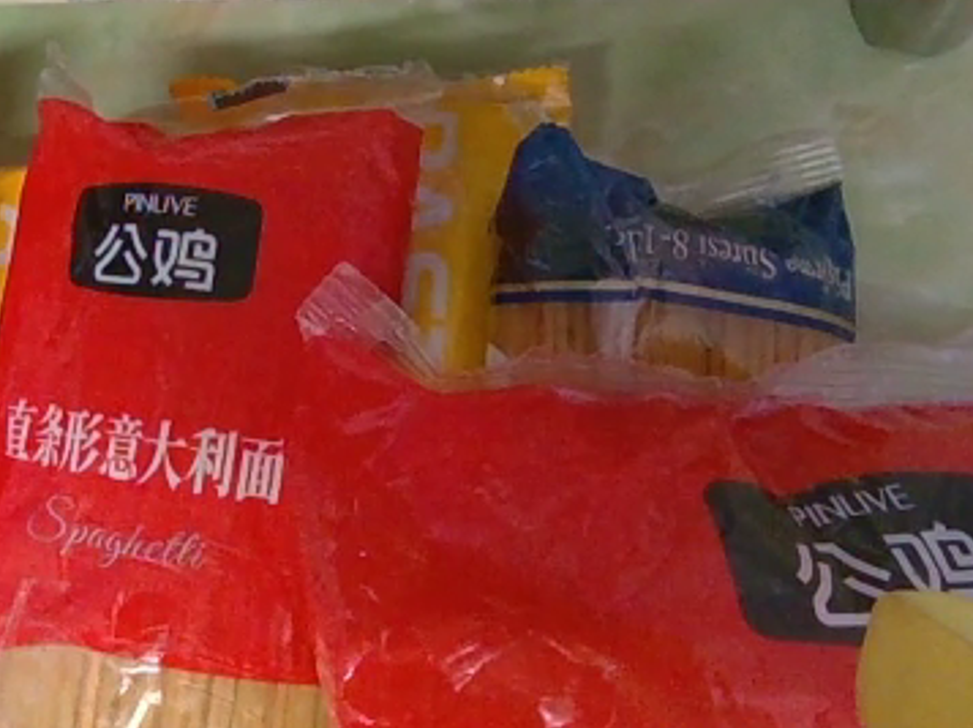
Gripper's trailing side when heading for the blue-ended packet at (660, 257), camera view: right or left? Left.
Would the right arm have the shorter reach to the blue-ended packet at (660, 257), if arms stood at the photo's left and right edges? Yes.
